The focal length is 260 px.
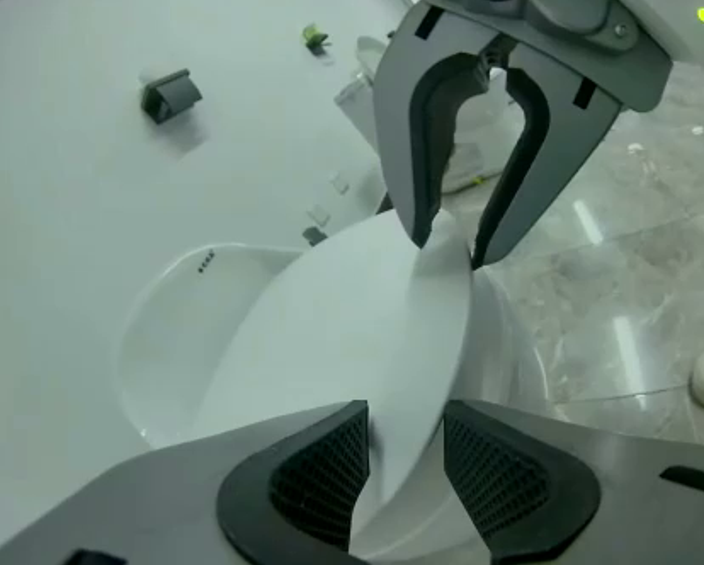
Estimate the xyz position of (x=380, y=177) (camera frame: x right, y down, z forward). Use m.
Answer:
(0.163, -0.659, 1.543)

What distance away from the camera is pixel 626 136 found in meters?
0.57

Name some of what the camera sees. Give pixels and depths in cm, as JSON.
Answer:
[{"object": "seat", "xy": [172, 320], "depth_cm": 42.0}]

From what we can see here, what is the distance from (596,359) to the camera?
0.38 metres

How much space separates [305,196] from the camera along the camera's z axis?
1106 mm

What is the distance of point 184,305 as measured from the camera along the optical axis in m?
0.44

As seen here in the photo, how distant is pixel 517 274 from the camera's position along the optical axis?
0.64m

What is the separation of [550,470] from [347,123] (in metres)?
1.71

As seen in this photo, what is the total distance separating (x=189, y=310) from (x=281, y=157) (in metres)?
0.85

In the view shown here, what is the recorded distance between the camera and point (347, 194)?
4.260 ft

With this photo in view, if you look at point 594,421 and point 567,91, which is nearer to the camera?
point 567,91

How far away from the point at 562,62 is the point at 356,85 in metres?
1.10

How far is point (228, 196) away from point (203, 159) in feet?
0.54

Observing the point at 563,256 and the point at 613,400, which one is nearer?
the point at 613,400

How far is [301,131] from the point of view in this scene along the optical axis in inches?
45.59

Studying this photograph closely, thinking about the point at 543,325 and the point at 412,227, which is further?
the point at 543,325

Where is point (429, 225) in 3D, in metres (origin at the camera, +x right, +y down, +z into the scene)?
(0.040, -0.030, 0.129)

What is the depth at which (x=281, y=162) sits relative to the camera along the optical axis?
3.441 feet
